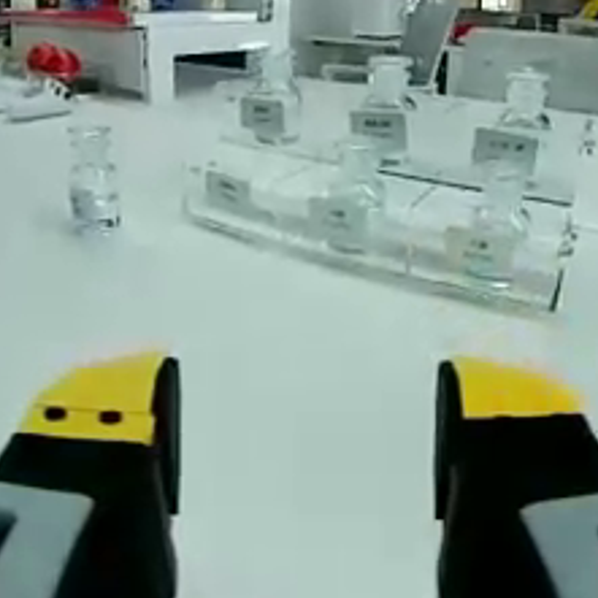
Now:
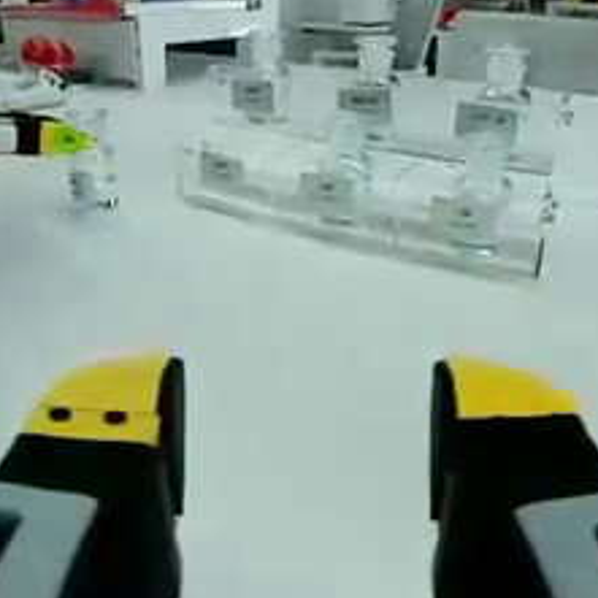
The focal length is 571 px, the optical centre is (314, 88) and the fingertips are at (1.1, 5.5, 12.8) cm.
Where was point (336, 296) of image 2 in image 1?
[346, 327]
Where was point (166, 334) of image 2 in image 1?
[164, 340]
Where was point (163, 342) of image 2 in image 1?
[160, 345]
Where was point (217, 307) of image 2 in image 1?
[222, 330]
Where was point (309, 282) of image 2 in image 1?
[317, 310]
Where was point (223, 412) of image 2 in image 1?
[225, 445]
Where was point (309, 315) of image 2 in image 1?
[318, 347]
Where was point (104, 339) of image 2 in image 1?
[100, 347]
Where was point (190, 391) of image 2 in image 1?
[185, 392]
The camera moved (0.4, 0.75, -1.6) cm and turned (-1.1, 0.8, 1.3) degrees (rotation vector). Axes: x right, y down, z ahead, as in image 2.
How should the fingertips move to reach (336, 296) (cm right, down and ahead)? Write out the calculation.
Match in image 1: (346, 327)
Lens distortion: too large to triangulate
Depth ~ 36.0 cm
Right of the camera ~ 1.5 cm
Down from the camera ~ 13.8 cm
From the fingertips = (right, down, depth) - fingertips = (1.5, 13.8, 36.0) - (1.1, 5.5, 12.8) = (0.4, 8.3, 23.2) cm
Would closing now pinch that exact spot? no
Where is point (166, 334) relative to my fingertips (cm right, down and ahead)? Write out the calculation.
Match in image 1: (164, 340)
Lens distortion: too large to triangulate
Depth ~ 30.7 cm
Right of the camera ~ -8.7 cm
Down from the camera ~ 14.6 cm
From the fingertips = (right, down, depth) - fingertips = (-8.7, 14.6, 30.7) - (1.1, 5.5, 12.8) = (-9.8, 9.1, 17.9) cm
Would closing now pinch that exact spot? no
